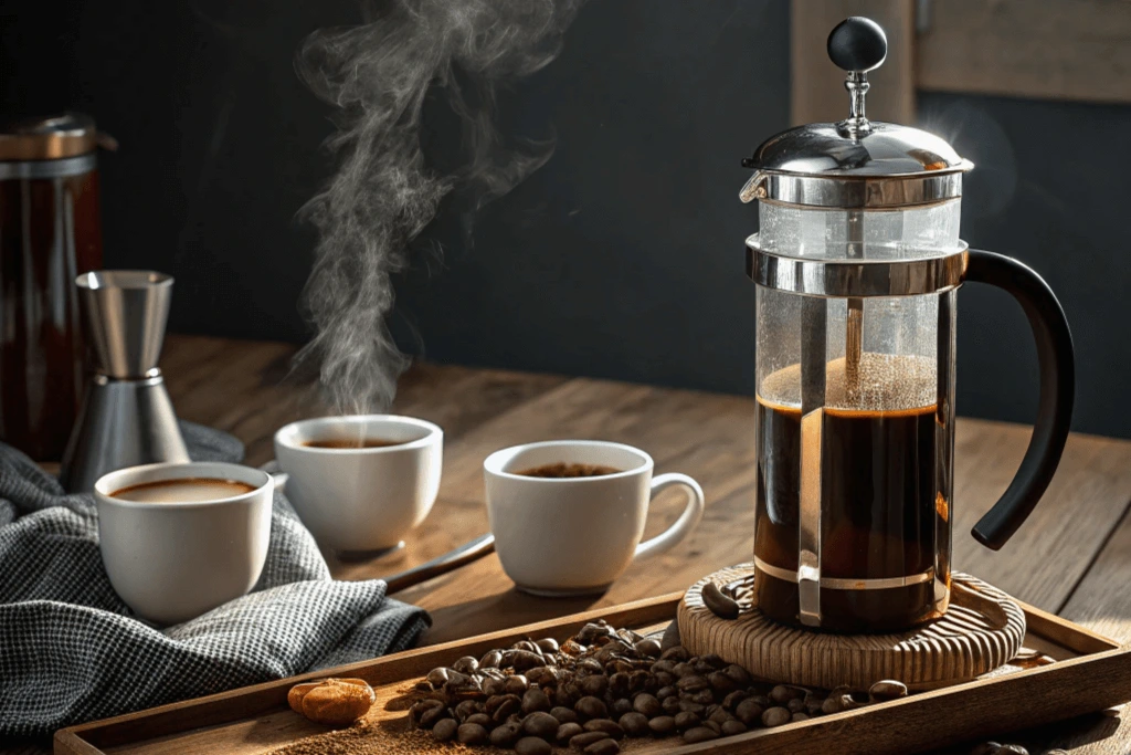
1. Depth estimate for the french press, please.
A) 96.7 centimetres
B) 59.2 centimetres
A)
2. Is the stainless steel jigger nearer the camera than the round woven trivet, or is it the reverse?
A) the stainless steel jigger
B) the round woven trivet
B)
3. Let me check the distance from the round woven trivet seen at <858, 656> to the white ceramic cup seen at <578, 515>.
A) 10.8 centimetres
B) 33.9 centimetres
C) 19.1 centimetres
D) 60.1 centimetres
C)
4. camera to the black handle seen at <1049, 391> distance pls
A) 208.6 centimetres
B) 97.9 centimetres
B)
